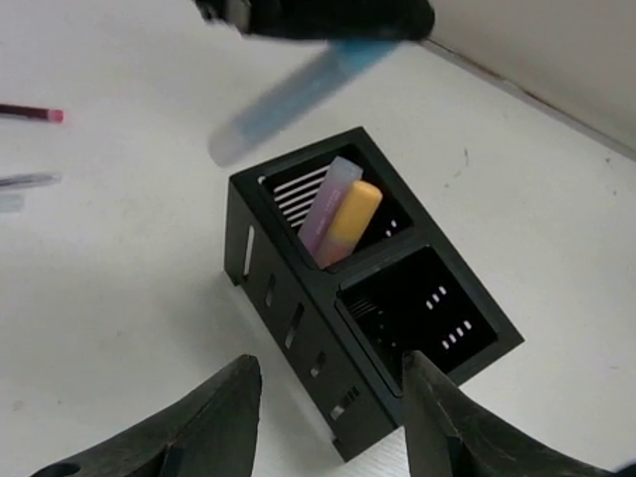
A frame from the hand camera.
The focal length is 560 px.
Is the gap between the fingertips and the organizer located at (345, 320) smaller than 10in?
Yep

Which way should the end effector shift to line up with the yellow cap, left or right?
Right

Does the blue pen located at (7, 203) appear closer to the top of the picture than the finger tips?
Yep

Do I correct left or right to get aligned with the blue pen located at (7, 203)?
Left

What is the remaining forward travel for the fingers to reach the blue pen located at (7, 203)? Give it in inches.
10.3in

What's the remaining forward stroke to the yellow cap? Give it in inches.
8.2in

